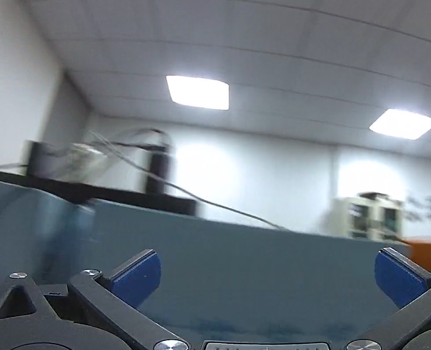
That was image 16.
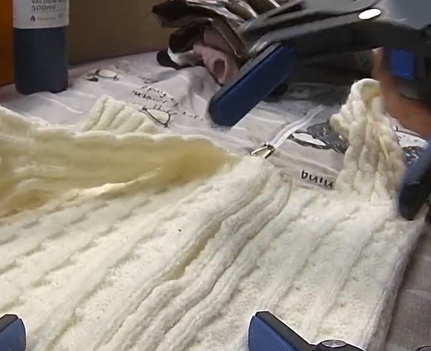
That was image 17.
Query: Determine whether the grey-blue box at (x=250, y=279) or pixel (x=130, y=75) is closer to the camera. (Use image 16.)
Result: the grey-blue box at (x=250, y=279)
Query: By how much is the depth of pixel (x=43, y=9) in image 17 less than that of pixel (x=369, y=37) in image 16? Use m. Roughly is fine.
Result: 1.7 m
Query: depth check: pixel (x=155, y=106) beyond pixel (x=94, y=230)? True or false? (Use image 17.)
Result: true
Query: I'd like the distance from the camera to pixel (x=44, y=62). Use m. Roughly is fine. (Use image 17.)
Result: 0.5 m
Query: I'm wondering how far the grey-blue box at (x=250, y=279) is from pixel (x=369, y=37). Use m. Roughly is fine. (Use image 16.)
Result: 2.4 m
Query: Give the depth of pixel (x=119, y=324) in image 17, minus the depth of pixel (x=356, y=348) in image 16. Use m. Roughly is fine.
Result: 0.1 m
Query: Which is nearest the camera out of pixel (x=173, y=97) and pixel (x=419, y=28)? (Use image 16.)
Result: pixel (x=419, y=28)
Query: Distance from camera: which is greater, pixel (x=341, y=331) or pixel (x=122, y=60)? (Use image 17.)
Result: pixel (x=122, y=60)
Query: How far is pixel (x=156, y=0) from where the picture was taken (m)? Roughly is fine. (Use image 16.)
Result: 2.2 m
